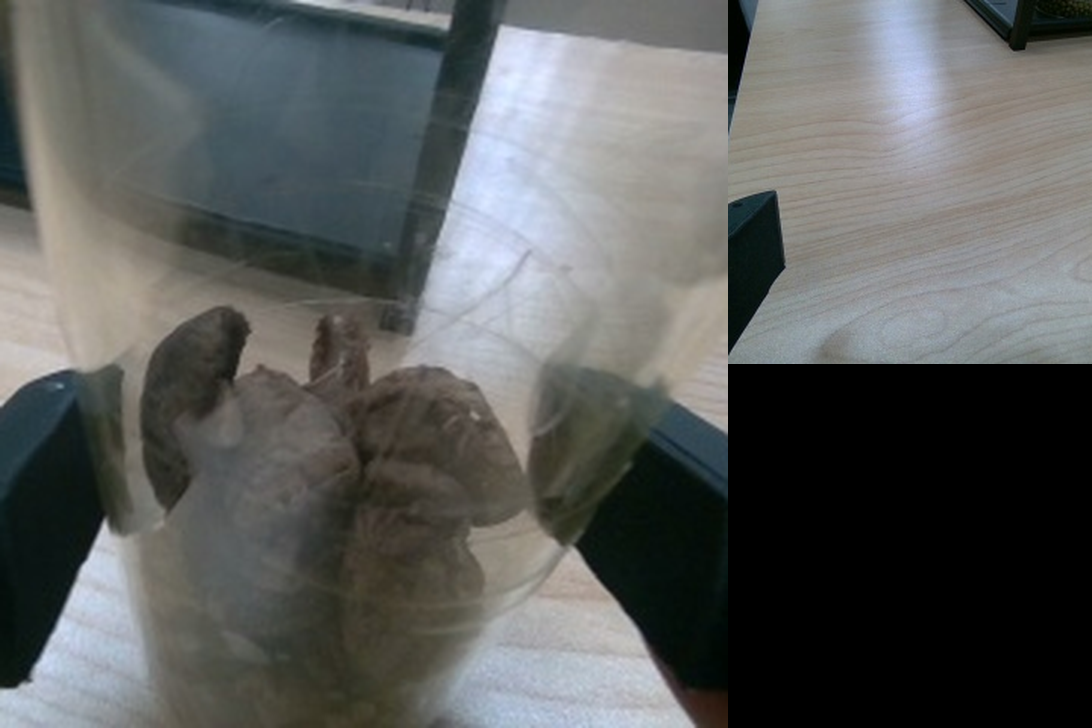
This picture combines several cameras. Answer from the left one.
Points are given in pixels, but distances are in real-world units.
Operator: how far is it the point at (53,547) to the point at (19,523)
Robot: 0.9cm
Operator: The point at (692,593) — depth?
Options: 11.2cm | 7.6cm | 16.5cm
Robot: 7.6cm
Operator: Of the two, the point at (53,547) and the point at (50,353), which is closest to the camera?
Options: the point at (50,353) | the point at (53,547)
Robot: the point at (53,547)
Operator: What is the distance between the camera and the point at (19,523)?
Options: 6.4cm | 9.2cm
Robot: 6.4cm
